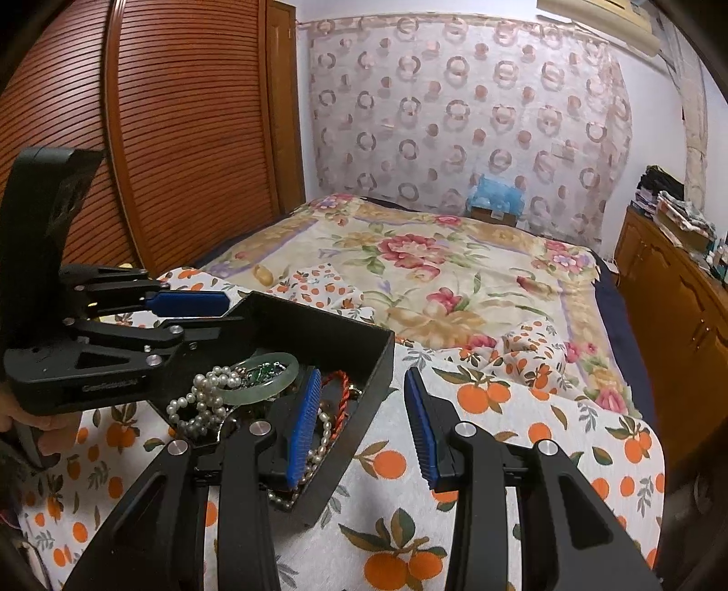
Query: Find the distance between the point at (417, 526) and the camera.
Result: 12.9cm
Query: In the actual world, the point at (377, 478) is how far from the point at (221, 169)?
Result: 114.4cm
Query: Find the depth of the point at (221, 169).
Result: 91.0cm
